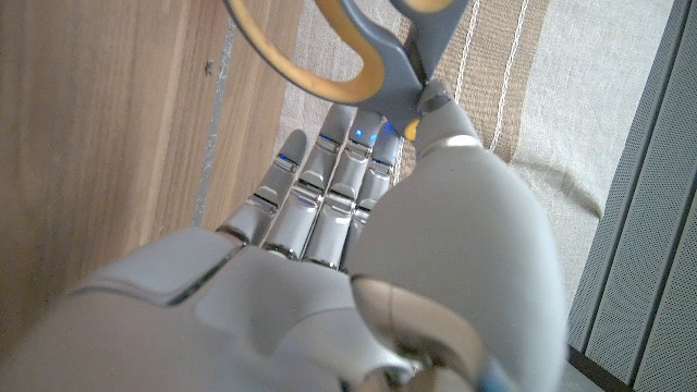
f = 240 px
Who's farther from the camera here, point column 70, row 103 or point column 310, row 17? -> Point column 310, row 17.
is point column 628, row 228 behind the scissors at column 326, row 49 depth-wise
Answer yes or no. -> Yes.
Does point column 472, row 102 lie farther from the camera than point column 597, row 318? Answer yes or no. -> No.
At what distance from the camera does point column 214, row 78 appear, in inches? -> Around 11.0 inches.
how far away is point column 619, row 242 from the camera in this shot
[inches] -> Around 44.9 inches.
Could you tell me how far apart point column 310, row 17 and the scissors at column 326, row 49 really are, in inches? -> Around 2.8 inches.
